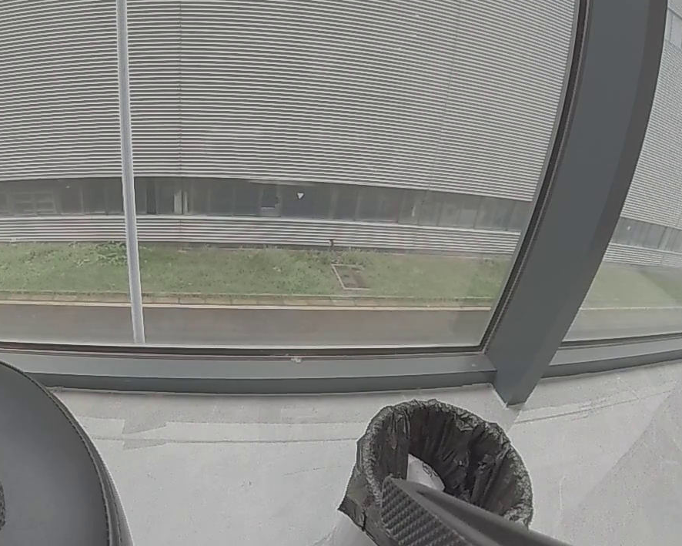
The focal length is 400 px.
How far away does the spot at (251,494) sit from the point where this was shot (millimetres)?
609 mm
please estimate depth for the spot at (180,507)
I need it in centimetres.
54.7 cm
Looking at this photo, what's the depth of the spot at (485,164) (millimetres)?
832 mm
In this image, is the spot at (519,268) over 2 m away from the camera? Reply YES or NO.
NO
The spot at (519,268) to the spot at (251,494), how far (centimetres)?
76.2 cm
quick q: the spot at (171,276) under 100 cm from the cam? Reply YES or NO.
YES
